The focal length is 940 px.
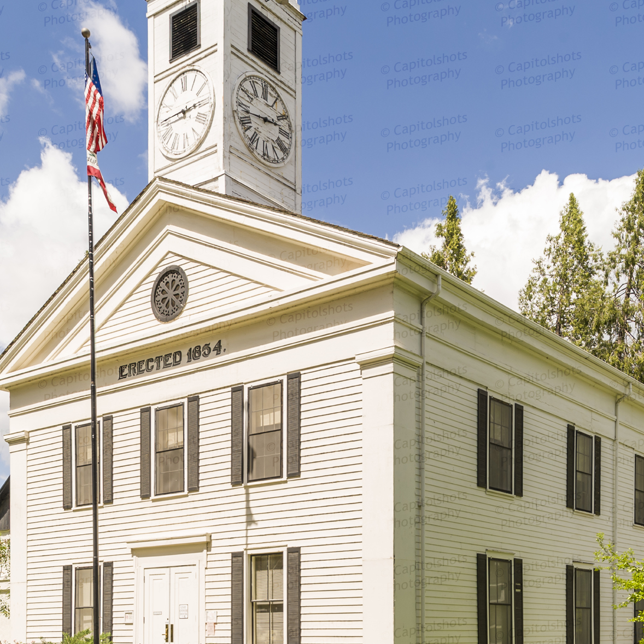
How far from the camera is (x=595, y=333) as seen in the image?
4190 centimetres

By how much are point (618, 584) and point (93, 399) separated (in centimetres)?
1068

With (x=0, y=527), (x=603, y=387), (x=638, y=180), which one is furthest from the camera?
(x=638, y=180)

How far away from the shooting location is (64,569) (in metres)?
22.2

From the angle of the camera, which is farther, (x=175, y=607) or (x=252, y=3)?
(x=252, y=3)

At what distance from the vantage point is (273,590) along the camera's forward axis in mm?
17729

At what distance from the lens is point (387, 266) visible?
16536 millimetres

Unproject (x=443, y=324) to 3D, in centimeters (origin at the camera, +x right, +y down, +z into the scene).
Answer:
(233, 5, 1819)

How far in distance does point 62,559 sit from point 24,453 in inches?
127

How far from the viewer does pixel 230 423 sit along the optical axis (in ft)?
62.6

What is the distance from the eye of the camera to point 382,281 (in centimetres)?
1680

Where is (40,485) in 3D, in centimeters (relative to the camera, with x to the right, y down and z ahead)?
(-702, 409, 2359)

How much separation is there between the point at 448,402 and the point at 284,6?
48.5 feet

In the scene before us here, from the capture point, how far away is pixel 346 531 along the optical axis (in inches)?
657

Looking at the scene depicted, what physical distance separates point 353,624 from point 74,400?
32.8 ft

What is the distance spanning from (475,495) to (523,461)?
2.44 m

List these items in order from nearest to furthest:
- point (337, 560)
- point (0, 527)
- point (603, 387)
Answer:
point (337, 560) → point (603, 387) → point (0, 527)

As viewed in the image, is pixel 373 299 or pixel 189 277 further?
pixel 189 277

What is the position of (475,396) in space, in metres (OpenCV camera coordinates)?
(3.10, 1.51, 19.05)

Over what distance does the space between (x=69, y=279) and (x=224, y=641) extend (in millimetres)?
10079

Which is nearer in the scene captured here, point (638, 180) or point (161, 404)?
point (161, 404)

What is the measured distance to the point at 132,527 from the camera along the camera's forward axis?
67.8 feet

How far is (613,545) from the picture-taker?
2409 centimetres
